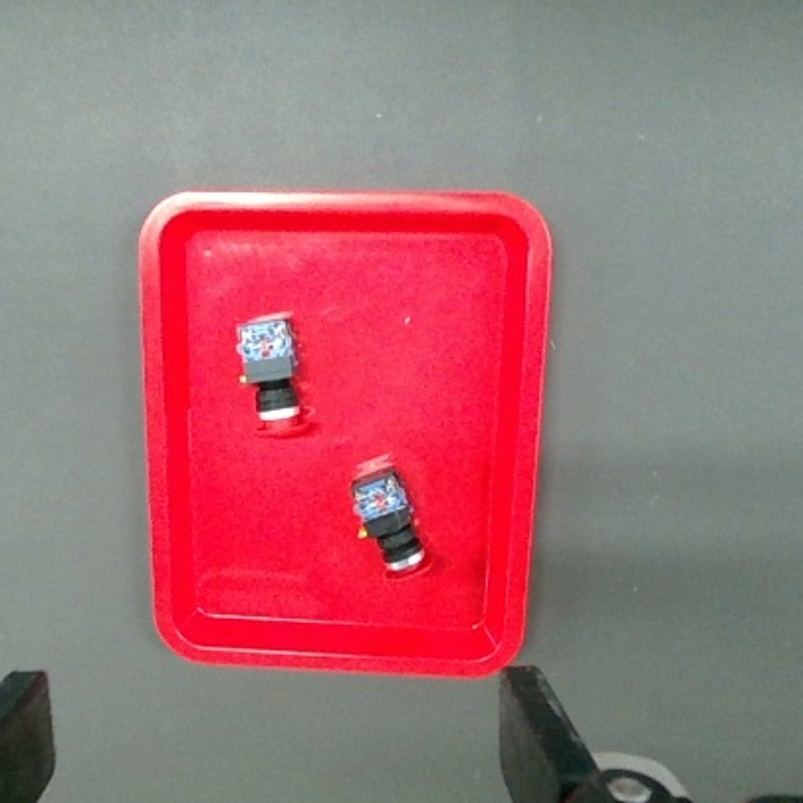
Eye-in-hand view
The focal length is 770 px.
Forward gap along the gripper's pointing direction between gripper tips and the red tray at (185, 443)? Roughly is fine.
39 centimetres.
Gripper-to-red tray at (185, 443) alignment offset, please. Roughly is fine.
Left: 9 centimetres and up: 2 centimetres.
